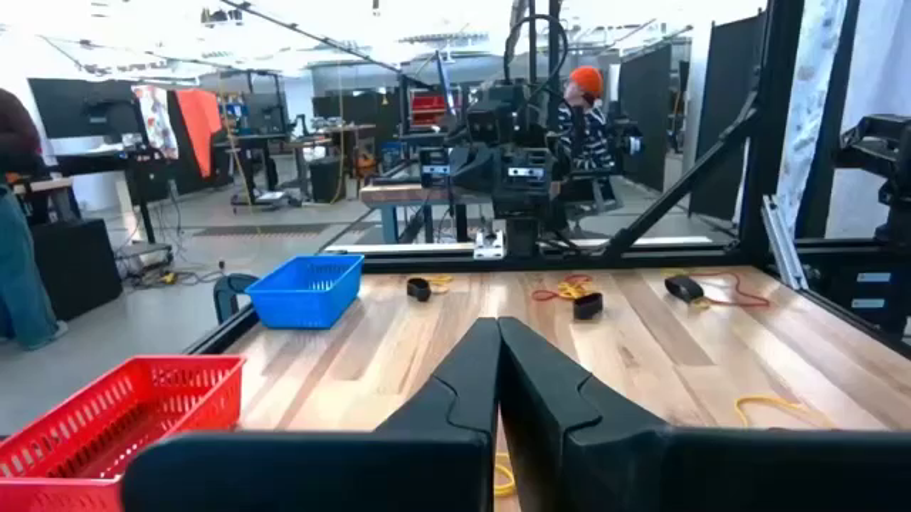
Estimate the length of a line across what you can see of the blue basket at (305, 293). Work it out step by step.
Real size ≈ 14.8 cm
Edges: (246, 291), (357, 291)
Size in pixels = 357 − 246 = 111 px
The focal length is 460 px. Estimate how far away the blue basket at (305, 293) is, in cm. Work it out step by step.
Depth = focal length × real size ÷ size in pixels = 460 × 14.8 ÷ 111 = 61.3 cm
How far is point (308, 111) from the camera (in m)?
4.800
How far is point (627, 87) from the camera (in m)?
4.325
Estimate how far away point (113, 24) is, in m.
3.872
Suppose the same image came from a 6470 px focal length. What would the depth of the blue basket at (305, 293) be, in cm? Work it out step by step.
Depth = focal length × real size ÷ size in pixels = 6470 × 14.8 ÷ 111 = 862.7 cm
